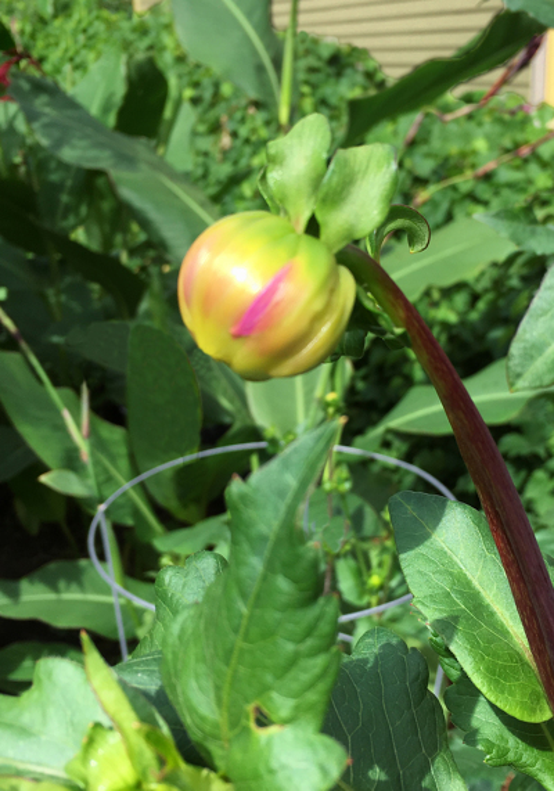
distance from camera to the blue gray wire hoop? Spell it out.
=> Six hundred ninety-seven millimetres
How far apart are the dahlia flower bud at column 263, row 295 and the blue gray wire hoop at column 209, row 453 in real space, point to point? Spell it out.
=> Four hundred ninety-three millimetres
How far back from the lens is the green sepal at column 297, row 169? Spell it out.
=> Two hundred twenty millimetres
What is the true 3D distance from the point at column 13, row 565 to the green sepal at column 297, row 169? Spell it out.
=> Eight hundred twenty-seven millimetres
